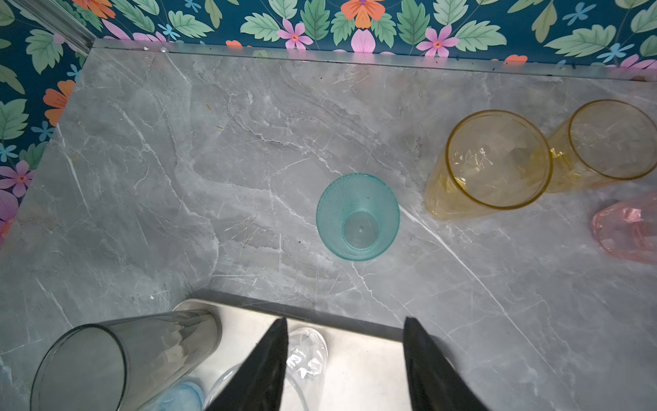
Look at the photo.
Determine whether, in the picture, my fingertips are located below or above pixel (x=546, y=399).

above

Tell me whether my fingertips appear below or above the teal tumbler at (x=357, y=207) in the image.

below

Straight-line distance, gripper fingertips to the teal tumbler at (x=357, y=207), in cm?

13.4

